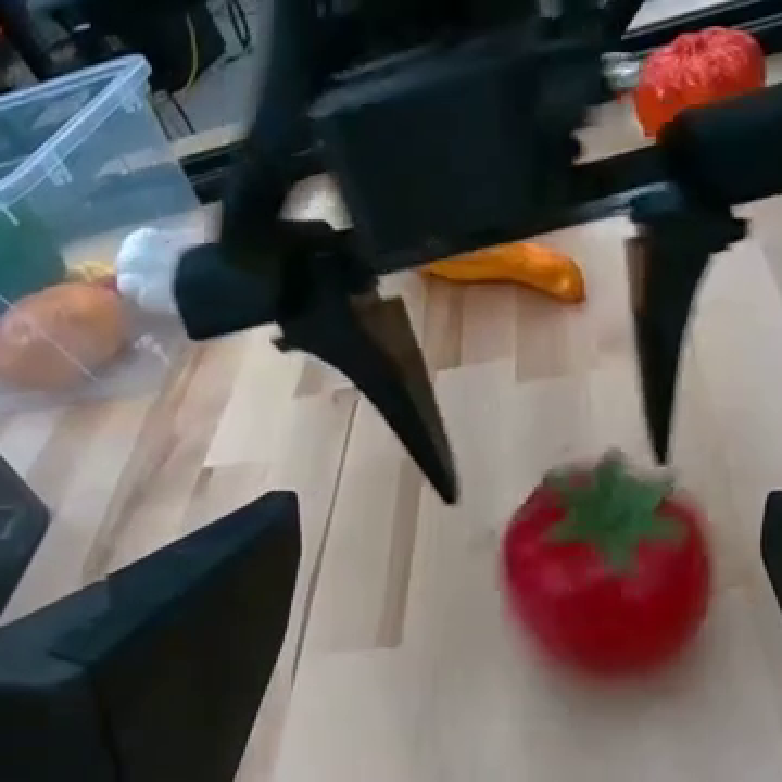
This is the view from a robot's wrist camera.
Which side of the tomato located at (607, 572) is the yellow-orange round fruit located at (61, 329) not on, right or left?
Answer: right
To remove the tomato located at (607, 572) from the shot by discarding one half, right or left, which half goes?
Answer: right
Hooking the yellow-orange round fruit located at (61, 329) and towing it rightward across the picture would take it which way, toward the centre or away from the centre?
Answer: toward the centre
